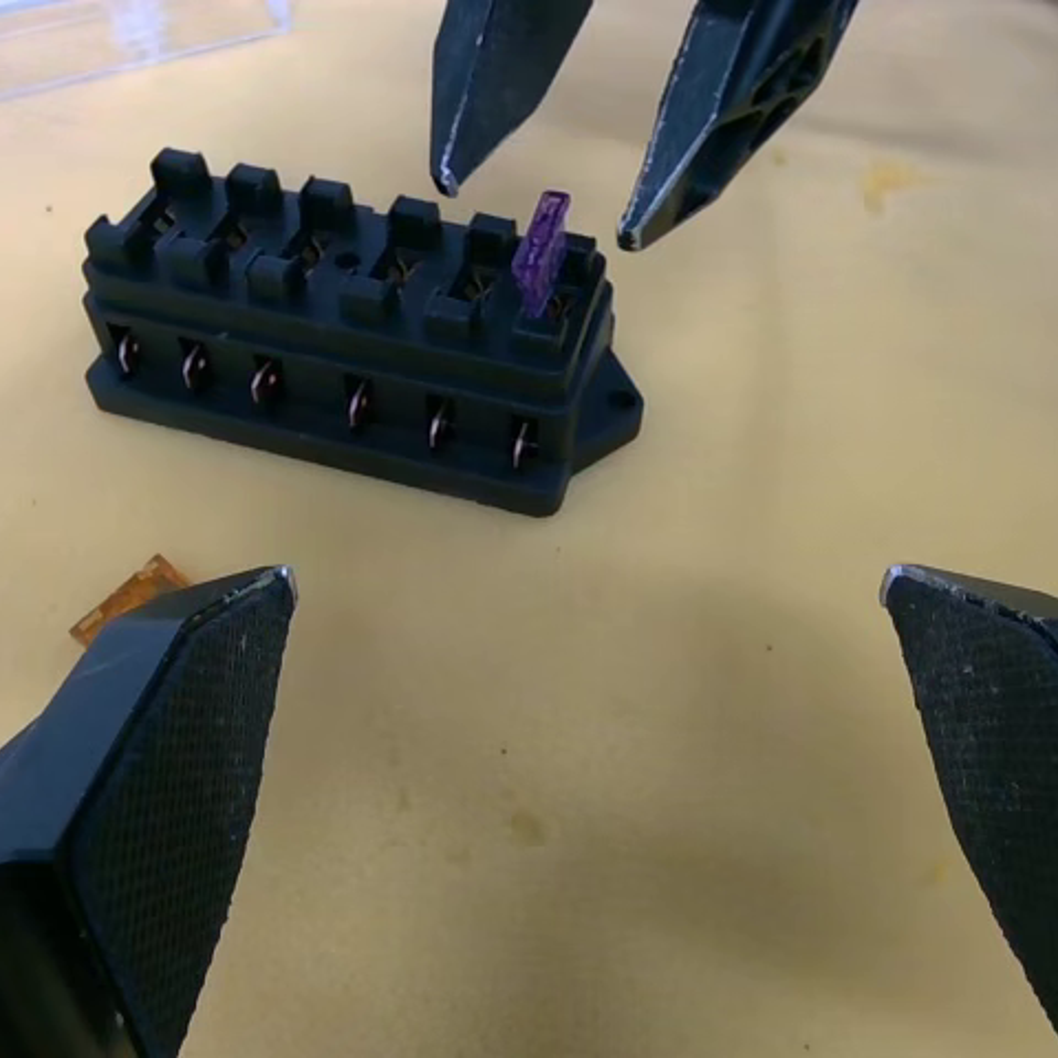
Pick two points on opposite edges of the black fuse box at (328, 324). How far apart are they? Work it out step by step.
Actual span ≈ 10.9 cm
Edge pixels: (83, 270), (640, 394)
Span in pixels = √((640 - 83)² + (394 - 270)²) = 571 px
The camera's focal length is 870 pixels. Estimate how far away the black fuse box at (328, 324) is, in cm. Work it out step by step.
Distance = focal length × actual span / span in pixels = 870 × 10.9 / 571 = 16.6 cm
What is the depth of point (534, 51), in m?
0.15
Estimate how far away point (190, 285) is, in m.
0.16
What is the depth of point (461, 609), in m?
0.15
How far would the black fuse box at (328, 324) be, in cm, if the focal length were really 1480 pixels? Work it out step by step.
Distance = focal length × actual span / span in pixels = 1480 × 10.9 / 571 = 28.3 cm
